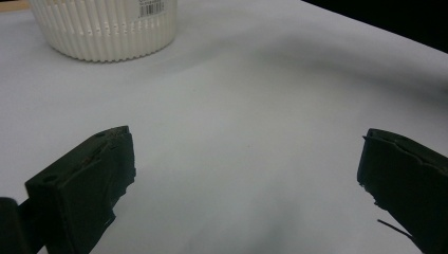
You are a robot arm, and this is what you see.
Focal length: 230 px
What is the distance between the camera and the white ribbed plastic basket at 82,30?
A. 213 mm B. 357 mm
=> A. 213 mm
